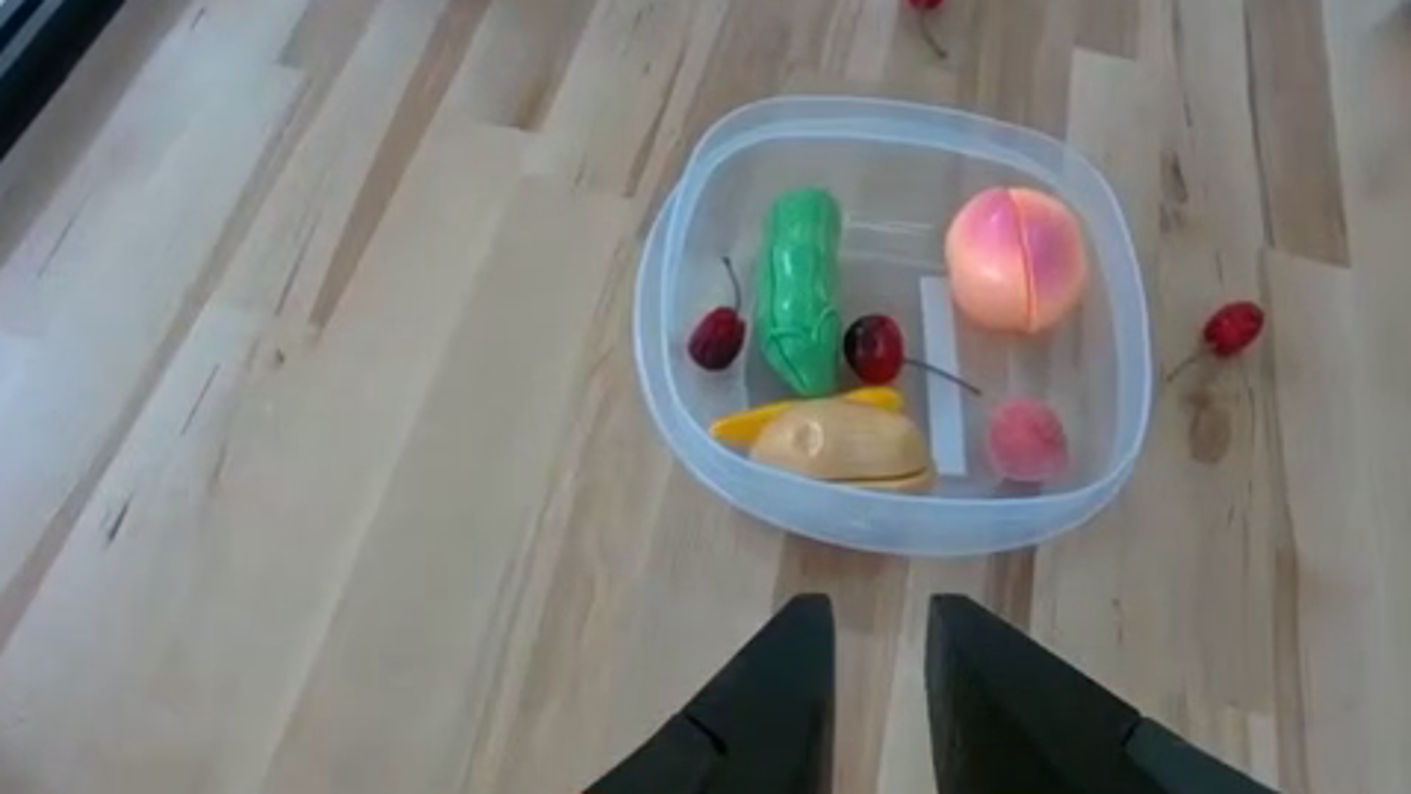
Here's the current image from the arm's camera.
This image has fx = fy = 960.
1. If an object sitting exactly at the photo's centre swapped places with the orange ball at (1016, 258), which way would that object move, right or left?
right
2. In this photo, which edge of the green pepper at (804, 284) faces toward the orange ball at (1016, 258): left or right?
right
